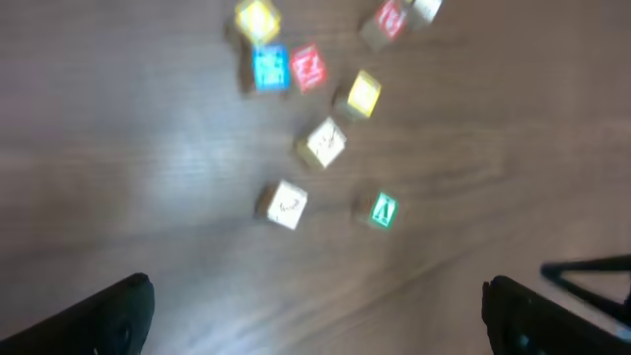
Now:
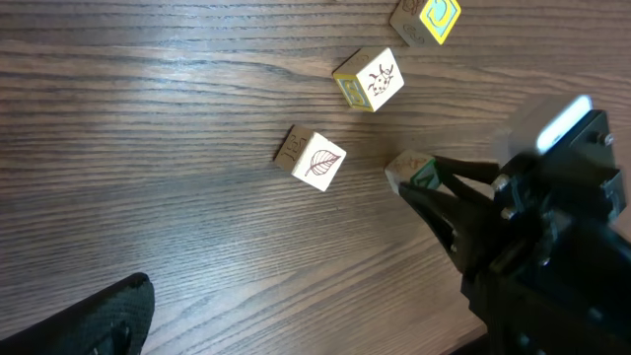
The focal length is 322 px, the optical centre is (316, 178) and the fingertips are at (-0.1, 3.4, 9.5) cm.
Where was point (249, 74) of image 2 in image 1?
[233, 150]
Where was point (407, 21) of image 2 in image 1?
[342, 104]
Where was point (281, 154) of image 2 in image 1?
[260, 205]
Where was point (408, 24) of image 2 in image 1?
[343, 106]
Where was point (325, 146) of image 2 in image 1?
[290, 195]
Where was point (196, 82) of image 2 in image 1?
[197, 159]
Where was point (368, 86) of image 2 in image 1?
[316, 151]
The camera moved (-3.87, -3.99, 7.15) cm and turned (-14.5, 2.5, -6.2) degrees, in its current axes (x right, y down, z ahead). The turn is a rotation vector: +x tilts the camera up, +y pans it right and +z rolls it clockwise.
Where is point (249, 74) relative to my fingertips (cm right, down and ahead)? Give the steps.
Same point in image 1: (233, 150)
Lens distortion: small
With the camera's turn undone = (233, 150) rotated by (14.5, -2.5, 6.2) degrees = (221, 53)
Parallax in x = 221 − 249 = -28 px
Pixels from centre = 221 − 316 = -95 px
Depth = (focal length × move right − pixels from centre × move ahead) ÷ parallax = (322 × (-3.87) − (-95) × 7.15) ÷ (-28) = (-1246.14 − (-679.25)) ÷ (-28) = -566.89 ÷ (-28) = 20.2 cm
Right of the camera = (x − centre x) × depth ÷ focal length = (249 − 316) × 20.2 ÷ 322 = -4.2 cm
Down from the camera = (y − centre y) × depth ÷ focal length = (74 − 178) × 20.2 ÷ 322 = -6.5 cm
Offset = (right, down, depth) − fingertips = (-4.2, -6.5, 20.2) − (-0.1, 3.4, 9.5) = (-4.1, -9.9, 10.7) cm
Between the fingers? no
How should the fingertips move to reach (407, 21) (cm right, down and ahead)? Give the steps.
Same point in image 1: (342, 104)
Lens distortion: small
With the camera's turn undone = (342, 104) rotated by (14.5, -2.5, 6.2) degrees = (343, 14)
Parallax in x = 343 − 407 = -64 px
Pixels from centre = 343 − 316 = 27 px
Depth = (focal length × move right − pixels from centre × move ahead) ÷ parallax = (322 × (-3.87) − 27 × 7.15) ÷ (-64) = (-1246.14 − 193.05) ÷ (-64) = -1439.19 ÷ (-64) = 22.5 cm
Right of the camera = (x − centre x) × depth ÷ focal length = (407 − 316) × 22.5 ÷ 322 = 6.4 cm
Down from the camera = (y − centre y) × depth ÷ focal length = (21 − 178) × 22.5 ÷ 322 = -11.0 cm
Offset = (right, down, depth) − fingertips = (6.4, -11.0, 22.5) − (-0.1, 3.4, 9.5) = (6.5, -14.4, 13.0) cm
Between the fingers? no
